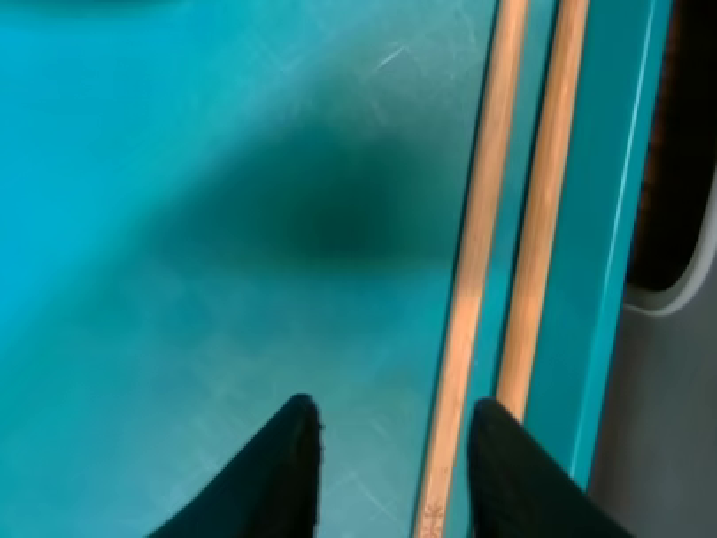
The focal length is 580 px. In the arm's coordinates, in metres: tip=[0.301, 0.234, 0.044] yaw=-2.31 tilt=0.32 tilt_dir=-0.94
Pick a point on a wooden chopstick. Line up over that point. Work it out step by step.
Wooden chopstick: pixel (551, 146)
Spot straight below the gripper: (379, 333)
Gap right in the image ≈ 0.040 m
Gap up in the image ≈ 0.047 m
Image right, in the arm's axes = (cos(yaw), sin(yaw)) = (cos(-2.31), sin(-2.31)) = (-0.674, -0.739)
Image up, in the arm's axes = (-sin(yaw), cos(yaw)) = (0.739, -0.674)
Move = gap right × image right + gap up × image up = 0.040 × (-0.674, -0.739) + 0.047 × (0.739, -0.674) = (0.008, -0.061) m
Goal = tip + move = (0.301, 0.234) + (0.008, -0.061) = (0.309, 0.173) m
Distance to move = √(0.008² + (-0.061)²) = 0.062 m
Lined up before the move (within 0.02 m)? 0.062 ≥ 0.02, so no
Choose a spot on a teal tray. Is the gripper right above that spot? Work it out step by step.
Teal tray: pixel (158, 140)
Spot straight below the gripper: (379, 333)
Gap right in the image ≈ -0.053 m
Gap up in the image ≈ 0.048 m
Image right, in the arm's axes = (cos(yaw), sin(yaw)) = (cos(-2.31), sin(-2.31)) = (-0.674, -0.739)
Image up, in the arm's axes = (-sin(yaw), cos(yaw)) = (0.739, -0.674)
Move = gap right × image right + gap up × image up = -0.053 × (-0.674, -0.739) + 0.048 × (0.739, -0.674) = (0.071, 0.007) m
Goal = tip + move = (0.301, 0.234) + (0.071, 0.007) = (0.372, 0.241) m
Distance to move = √(0.071² + 0.007²) = 0.071 m
Lined up (within 0.02 m)? 0.071 ≥ 0.02, so no
